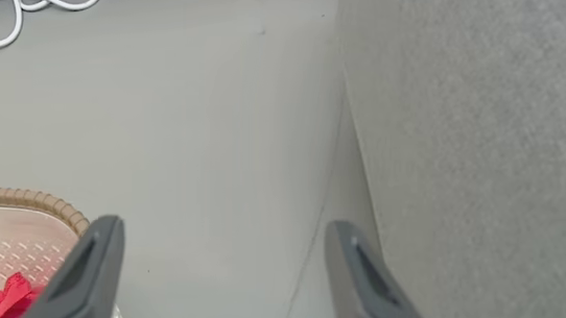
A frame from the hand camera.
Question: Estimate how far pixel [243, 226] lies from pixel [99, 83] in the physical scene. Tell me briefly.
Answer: It comes to 0.264 m.

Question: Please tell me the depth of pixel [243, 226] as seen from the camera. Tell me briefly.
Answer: It's about 0.465 m away.

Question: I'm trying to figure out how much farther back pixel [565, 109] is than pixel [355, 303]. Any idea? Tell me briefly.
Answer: The gap is 0.065 m.

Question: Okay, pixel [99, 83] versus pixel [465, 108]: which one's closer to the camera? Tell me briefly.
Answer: The closer one is pixel [465, 108].

